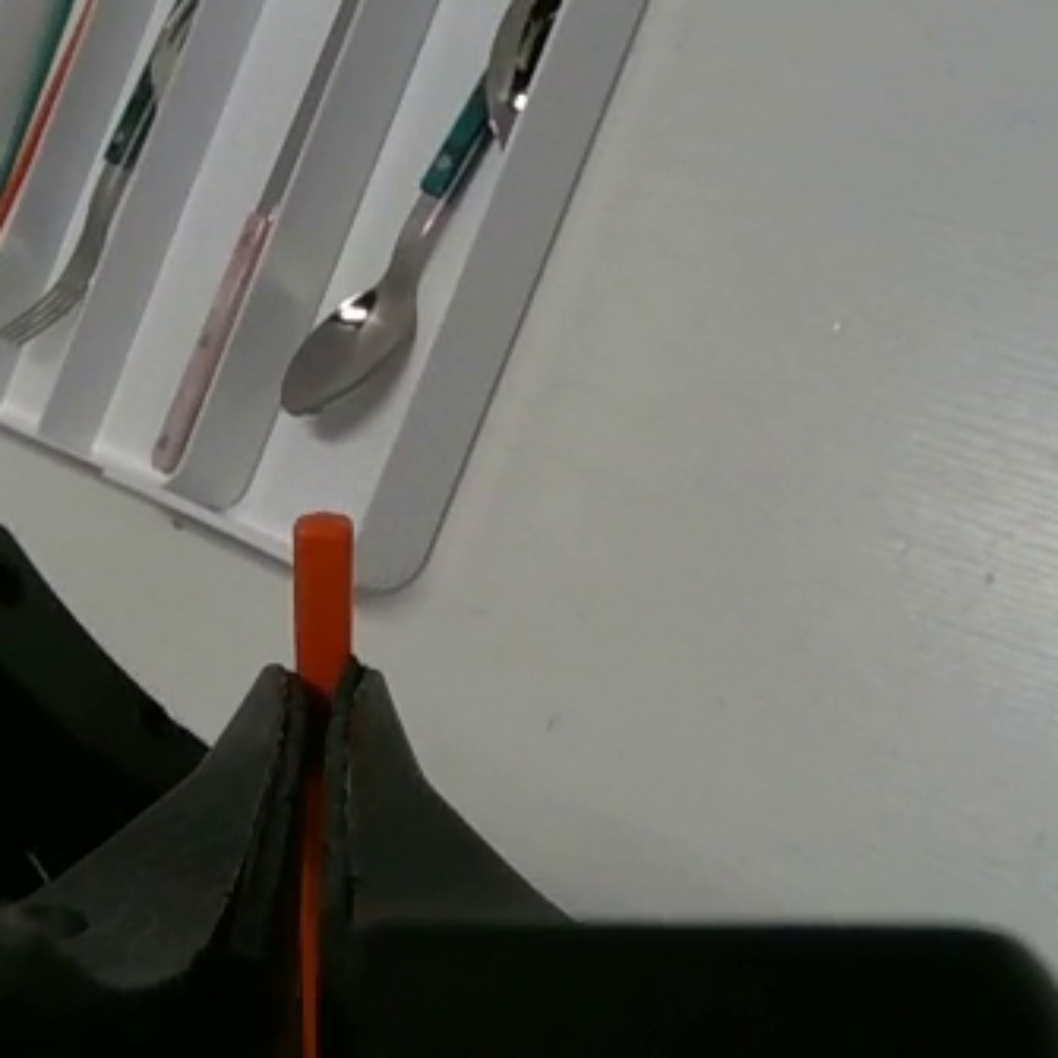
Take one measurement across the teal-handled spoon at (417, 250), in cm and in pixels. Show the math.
Actual span: about 12.1 cm
Opposite edges: (307, 416), (486, 148)
Apparent span = sqrt((486 - 307)^2 + (416 - 148)^2) = 322 px
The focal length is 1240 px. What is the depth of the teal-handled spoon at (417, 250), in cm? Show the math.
Depth = focal length * actual span / apparent span = 1240 * 12.1 / 322 = 46.6 cm
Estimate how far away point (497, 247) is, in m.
0.423
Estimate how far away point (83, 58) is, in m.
0.591
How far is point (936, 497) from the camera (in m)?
0.350
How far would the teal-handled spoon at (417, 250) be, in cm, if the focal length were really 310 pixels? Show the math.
Depth = focal length * actual span / apparent span = 310 * 12.1 / 322 = 11.6 cm
